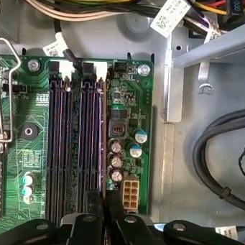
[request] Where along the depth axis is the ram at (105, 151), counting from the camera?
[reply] About 17.6 centimeters.
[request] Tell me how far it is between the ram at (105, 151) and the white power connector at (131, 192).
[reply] About 3.2 centimeters.
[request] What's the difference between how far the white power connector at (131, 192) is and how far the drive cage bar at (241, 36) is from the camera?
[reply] About 7.2 centimeters.
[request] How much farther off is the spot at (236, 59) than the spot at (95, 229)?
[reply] About 7.3 centimeters.
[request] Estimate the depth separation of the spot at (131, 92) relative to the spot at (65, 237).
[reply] About 8.2 centimeters.
